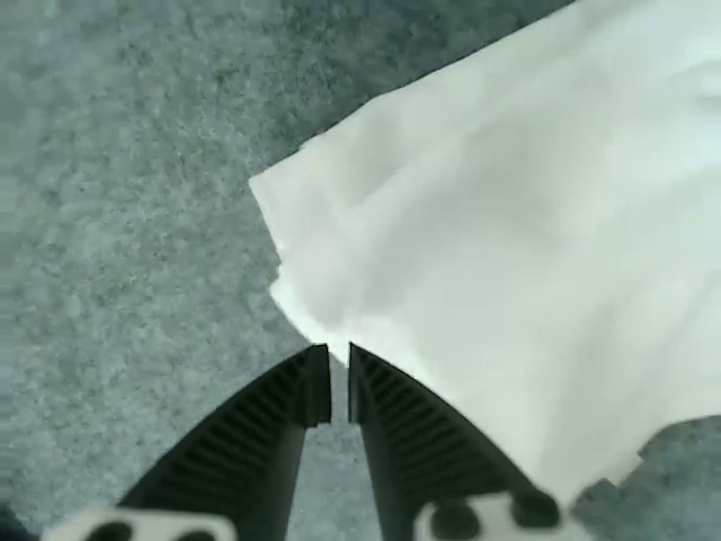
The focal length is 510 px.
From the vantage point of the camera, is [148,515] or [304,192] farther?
[304,192]

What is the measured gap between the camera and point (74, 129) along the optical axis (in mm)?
168

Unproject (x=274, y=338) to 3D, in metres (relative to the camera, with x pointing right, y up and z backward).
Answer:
(-0.031, -0.025, -0.189)

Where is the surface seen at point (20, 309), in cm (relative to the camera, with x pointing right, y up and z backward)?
(-12.4, -1.4, -18.7)

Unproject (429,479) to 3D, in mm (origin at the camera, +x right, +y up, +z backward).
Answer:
(12, -35, -86)

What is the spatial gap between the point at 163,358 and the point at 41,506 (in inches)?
3.67

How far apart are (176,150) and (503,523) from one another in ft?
0.49

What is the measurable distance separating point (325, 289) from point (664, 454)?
15.0 centimetres

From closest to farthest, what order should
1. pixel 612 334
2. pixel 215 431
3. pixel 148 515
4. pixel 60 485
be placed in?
pixel 148 515 < pixel 215 431 < pixel 612 334 < pixel 60 485

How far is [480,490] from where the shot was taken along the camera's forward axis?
81mm

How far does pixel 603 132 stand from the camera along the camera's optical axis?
0.16 meters

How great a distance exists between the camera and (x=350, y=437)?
20.2cm

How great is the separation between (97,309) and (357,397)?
11.8 centimetres

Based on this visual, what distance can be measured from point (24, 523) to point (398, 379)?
0.20 meters

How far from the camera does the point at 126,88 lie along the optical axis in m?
0.16

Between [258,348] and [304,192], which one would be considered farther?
[258,348]

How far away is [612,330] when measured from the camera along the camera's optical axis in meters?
0.18

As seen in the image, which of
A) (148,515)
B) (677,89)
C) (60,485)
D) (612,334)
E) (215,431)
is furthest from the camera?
(60,485)

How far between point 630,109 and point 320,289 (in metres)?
0.12

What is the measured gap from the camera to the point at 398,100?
162mm

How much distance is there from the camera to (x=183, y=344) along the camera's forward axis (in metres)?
0.19

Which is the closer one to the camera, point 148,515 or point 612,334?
point 148,515

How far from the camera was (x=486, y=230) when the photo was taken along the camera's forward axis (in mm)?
171
